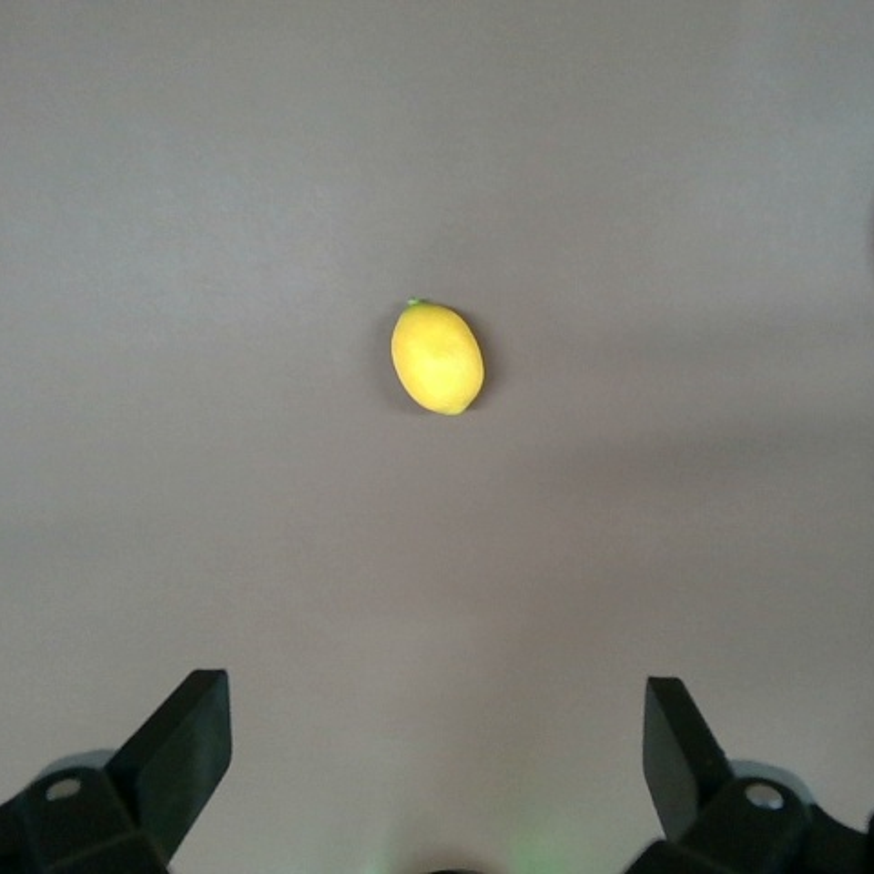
1. How far must the arm move sideways so the gripper is aligned with the lemon at pixel (437, 363)?
left: 2.3 centimeters
2. how far forward along the gripper's axis is the lemon at pixel (437, 363) relative to the finger tips
approximately 36.6 centimeters
